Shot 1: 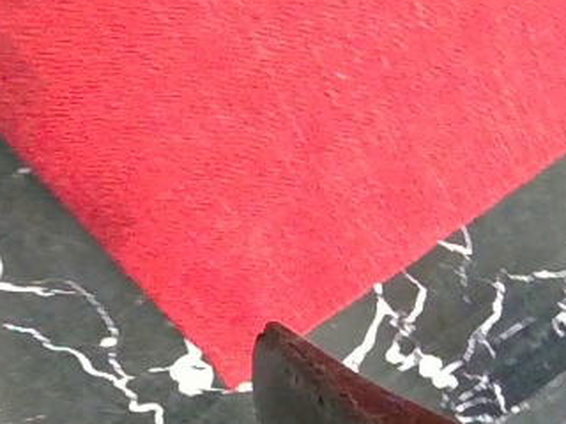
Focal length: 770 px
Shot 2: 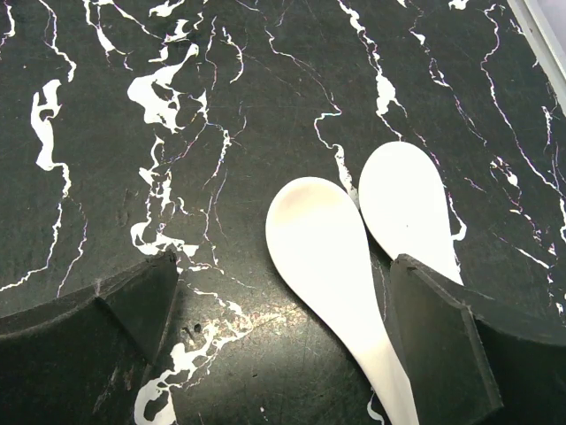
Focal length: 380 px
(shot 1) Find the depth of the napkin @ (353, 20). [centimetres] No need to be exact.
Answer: Close to 17 cm.
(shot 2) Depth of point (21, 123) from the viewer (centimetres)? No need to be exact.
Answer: 19 cm.
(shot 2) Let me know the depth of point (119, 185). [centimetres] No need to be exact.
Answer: Looks like 18 cm.
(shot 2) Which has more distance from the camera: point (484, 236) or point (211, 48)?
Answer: Point (211, 48) is further away.
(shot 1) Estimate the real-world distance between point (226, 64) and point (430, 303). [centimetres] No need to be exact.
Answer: roughly 14 cm
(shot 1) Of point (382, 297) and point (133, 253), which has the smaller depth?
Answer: The closer one is point (133, 253).
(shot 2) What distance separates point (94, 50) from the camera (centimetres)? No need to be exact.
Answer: Approximately 21 cm.
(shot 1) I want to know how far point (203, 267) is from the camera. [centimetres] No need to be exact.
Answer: It's about 19 cm away.
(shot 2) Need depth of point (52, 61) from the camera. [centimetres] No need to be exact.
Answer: Around 21 cm.
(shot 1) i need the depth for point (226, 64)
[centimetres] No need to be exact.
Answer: Maybe 16 cm.
